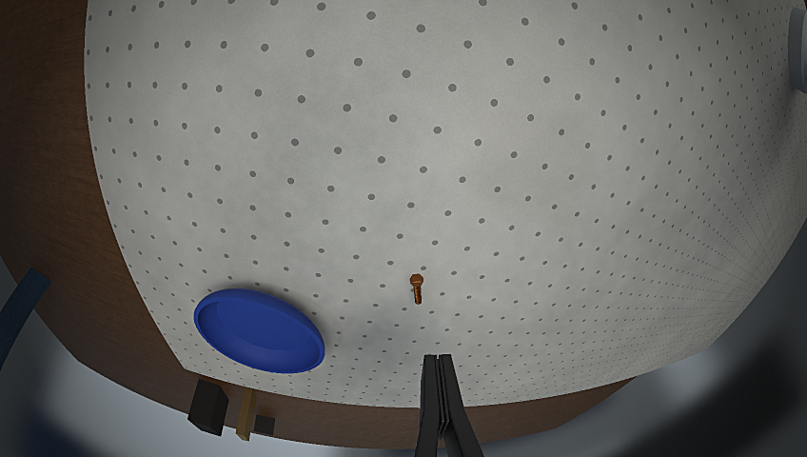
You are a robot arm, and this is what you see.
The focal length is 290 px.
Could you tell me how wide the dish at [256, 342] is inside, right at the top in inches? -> 3 in
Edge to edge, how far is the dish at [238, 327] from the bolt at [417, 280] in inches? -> 2 in
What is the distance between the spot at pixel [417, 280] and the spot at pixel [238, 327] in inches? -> 5 in
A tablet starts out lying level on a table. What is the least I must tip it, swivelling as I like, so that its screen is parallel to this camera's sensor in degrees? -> 37°
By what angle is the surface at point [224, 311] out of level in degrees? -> 0°
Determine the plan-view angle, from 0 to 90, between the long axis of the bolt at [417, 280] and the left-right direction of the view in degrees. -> 85°
